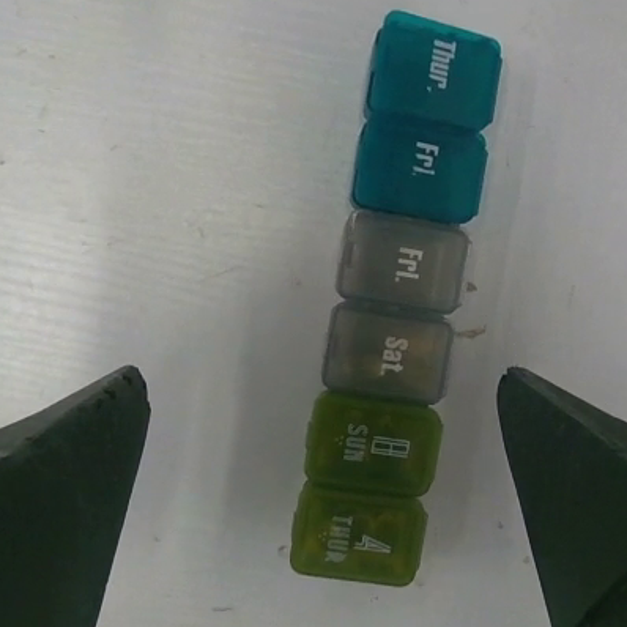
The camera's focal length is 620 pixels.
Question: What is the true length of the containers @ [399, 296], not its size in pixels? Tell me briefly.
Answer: close to 1.5 inches

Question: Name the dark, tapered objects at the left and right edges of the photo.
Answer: Gripper fingers

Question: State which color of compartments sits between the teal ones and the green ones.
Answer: The gray compartments

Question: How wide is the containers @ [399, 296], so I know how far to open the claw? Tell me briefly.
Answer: About 1.1 inches, judging by the image.

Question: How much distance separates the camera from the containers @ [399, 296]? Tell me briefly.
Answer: Its depth is about 7.5 inches.

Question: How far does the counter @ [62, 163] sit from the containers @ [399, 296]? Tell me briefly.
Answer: The distance is about 4.7 inches.

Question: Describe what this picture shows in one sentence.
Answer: A row of small teal, gray and green pill organizer compartments labeled with days lies on a whitish surface between two dark gripper fingers.

